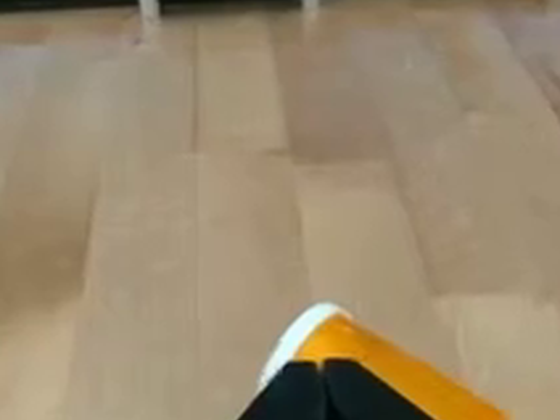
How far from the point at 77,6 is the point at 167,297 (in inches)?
12.07

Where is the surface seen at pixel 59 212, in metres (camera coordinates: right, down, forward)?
(-0.102, 0.001, 0.390)

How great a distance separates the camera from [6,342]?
1.055 feet

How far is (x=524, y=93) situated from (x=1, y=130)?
0.28 m

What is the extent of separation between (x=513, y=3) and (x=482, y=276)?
284 mm

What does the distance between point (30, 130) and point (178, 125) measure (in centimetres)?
7.9

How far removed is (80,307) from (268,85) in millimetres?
199

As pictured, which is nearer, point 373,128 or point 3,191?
point 3,191

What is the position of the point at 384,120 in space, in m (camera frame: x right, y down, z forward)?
(0.054, -0.047, 0.457)

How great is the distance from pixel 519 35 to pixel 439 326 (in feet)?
0.89

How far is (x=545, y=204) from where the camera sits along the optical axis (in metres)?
0.40

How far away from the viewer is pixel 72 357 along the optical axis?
31.5 centimetres

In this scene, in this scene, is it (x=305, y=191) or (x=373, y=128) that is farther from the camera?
(x=373, y=128)

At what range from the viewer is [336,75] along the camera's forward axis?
0.50 metres

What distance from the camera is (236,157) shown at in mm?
428

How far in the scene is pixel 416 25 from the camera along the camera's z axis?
55.2 cm

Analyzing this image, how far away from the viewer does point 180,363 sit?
31.3cm

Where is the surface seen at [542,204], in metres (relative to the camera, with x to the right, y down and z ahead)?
(0.118, -0.002, 0.397)

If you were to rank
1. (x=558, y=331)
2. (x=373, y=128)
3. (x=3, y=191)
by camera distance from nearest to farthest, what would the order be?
(x=558, y=331), (x=3, y=191), (x=373, y=128)

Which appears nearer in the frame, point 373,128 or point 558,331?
point 558,331

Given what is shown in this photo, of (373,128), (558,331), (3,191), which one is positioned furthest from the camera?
(373,128)

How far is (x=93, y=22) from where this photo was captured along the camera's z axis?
0.56 metres

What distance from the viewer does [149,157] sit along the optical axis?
42.8 cm
